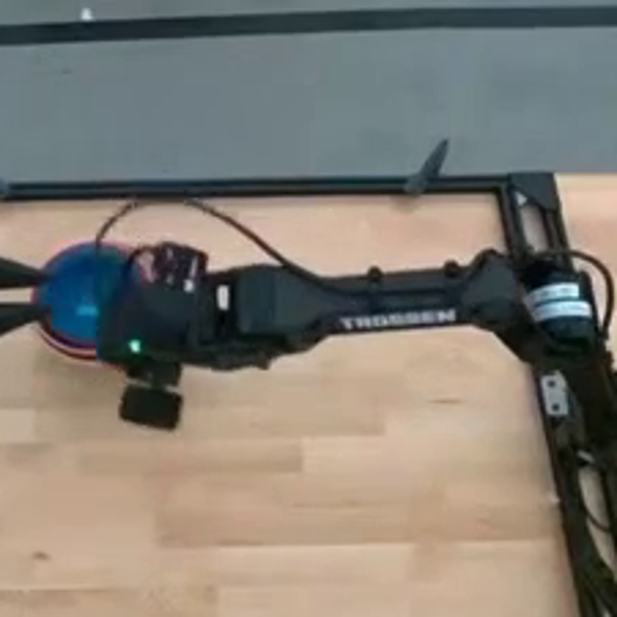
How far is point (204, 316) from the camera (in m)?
0.738
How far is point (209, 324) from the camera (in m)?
0.733
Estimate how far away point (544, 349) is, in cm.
70.1
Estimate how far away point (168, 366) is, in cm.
87.1
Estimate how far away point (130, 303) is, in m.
0.735
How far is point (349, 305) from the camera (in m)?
0.707
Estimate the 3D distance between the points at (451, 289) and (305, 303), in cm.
11.5
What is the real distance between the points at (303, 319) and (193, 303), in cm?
9.7
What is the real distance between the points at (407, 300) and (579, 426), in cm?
34.1
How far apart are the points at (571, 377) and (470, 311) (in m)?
0.185
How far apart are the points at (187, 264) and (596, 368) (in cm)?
39.1
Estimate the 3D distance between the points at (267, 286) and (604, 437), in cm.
44.4
